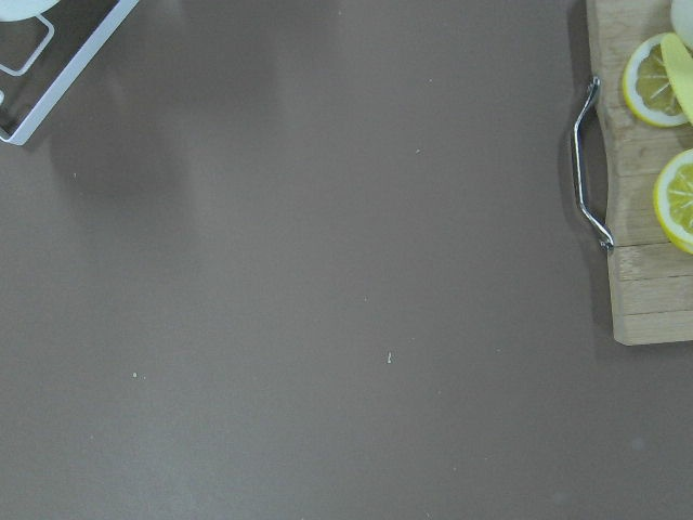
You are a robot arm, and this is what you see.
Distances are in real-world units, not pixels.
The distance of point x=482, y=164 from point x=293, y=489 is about 10.5 in.
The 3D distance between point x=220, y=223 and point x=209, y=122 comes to 2.9 in.
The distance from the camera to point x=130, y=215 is 14.5 in.
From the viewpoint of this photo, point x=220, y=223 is 14.3 in away.
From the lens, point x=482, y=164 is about 13.6 in away.
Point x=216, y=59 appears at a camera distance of 14.2 in.
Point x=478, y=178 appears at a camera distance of 13.7 in.
